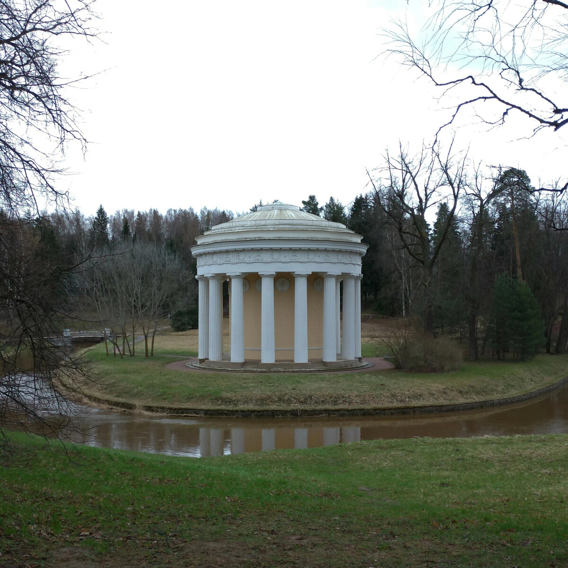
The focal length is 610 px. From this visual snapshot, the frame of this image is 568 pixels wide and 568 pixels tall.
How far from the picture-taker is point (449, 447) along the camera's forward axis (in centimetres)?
1595

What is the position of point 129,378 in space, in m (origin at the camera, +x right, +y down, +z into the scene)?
(-7.36, 4.52, 28.89)

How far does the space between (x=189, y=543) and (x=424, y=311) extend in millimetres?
28526

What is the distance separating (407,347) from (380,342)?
5589mm

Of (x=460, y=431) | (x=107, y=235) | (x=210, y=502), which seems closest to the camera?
(x=210, y=502)

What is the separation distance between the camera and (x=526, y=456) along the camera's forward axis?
1422 centimetres

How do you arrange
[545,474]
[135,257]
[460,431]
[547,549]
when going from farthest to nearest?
[135,257] → [460,431] → [545,474] → [547,549]

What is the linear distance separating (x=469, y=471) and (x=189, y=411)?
44.1 feet

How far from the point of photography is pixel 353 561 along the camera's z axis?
23.3 ft

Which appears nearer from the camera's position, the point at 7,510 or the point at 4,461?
the point at 7,510

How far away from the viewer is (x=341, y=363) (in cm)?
3144

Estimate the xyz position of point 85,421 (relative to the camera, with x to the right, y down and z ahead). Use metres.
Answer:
(-7.33, 5.09, 22.45)

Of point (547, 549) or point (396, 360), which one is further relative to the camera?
point (396, 360)

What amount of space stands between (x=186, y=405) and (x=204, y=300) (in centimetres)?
1028

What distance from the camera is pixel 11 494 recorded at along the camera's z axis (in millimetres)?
9148

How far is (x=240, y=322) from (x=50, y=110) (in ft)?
77.9

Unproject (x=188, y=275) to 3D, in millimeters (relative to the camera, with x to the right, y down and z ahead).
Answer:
(-10220, -938, 65000)

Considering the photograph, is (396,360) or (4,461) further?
(396,360)

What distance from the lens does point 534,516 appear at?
29.7 ft

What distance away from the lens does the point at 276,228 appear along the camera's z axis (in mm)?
30391

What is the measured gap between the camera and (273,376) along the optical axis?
90.9ft

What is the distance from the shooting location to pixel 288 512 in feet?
31.1

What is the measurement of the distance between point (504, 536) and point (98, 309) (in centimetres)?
3171
